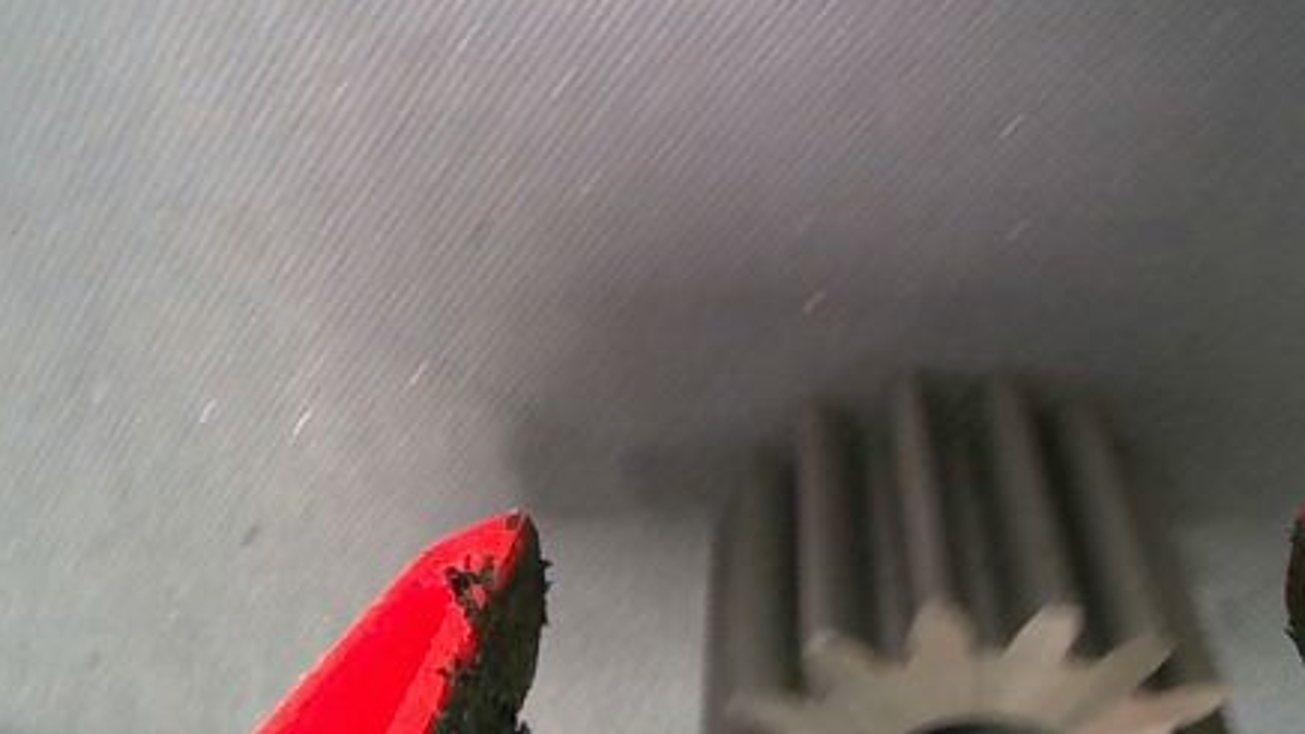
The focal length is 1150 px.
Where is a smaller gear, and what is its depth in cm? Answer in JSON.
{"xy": [953, 645], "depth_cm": 8.1}
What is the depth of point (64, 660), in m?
0.116
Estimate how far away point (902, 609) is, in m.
0.083
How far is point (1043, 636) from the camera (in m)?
0.080
